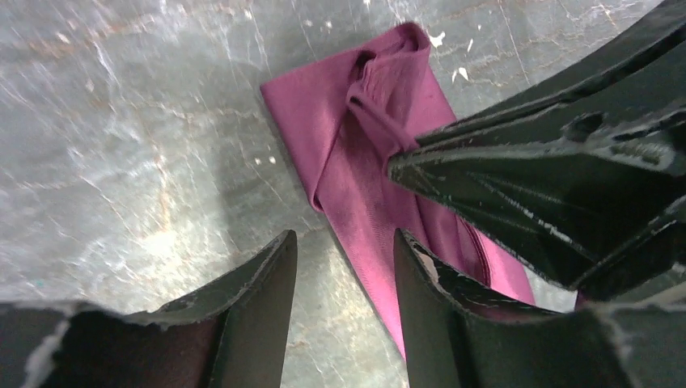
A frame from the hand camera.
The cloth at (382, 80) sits 6.7cm from the gripper's fingertips.
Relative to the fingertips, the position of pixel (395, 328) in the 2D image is lower.
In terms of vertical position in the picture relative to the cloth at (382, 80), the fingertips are further down.
